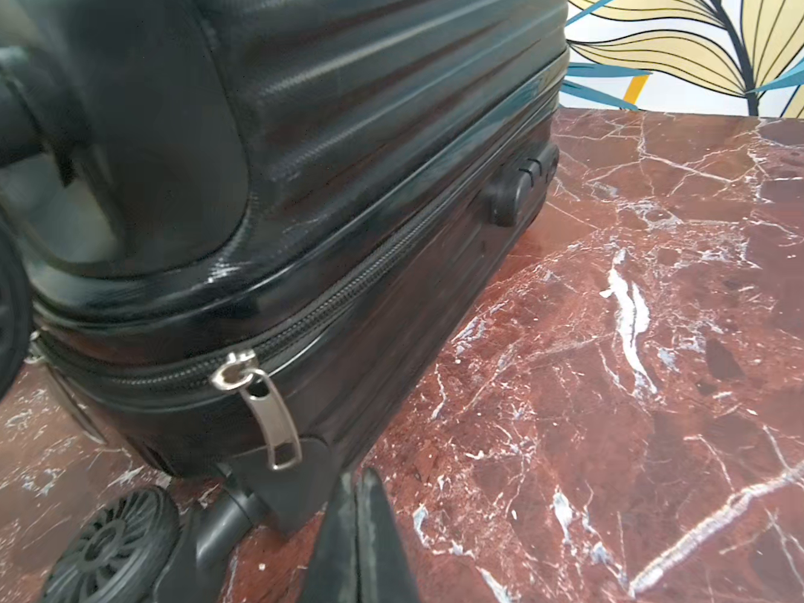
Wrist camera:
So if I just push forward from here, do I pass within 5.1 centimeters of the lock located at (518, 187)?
no
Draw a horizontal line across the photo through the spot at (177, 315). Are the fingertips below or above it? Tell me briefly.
In the photo, the fingertips are below the spot at (177, 315).
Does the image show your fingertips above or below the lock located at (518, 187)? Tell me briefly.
In the image, the fingertips are below the lock located at (518, 187).
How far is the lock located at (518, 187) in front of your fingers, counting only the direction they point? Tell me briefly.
The lock located at (518, 187): 18.3 centimeters.
